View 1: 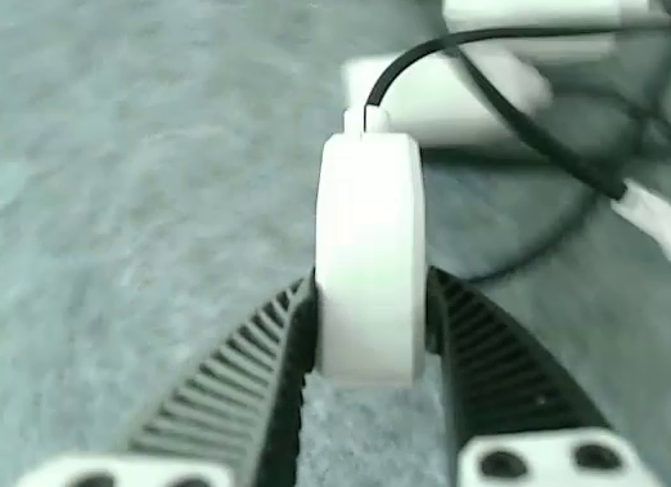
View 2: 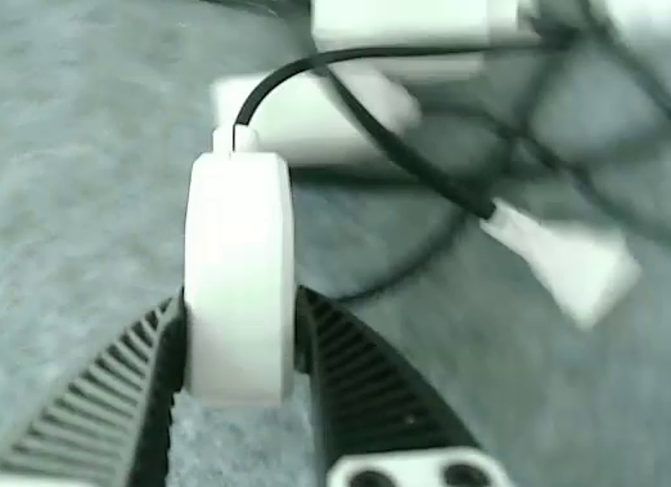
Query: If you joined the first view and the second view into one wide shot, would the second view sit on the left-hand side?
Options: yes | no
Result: no
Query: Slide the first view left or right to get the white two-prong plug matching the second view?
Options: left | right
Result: left
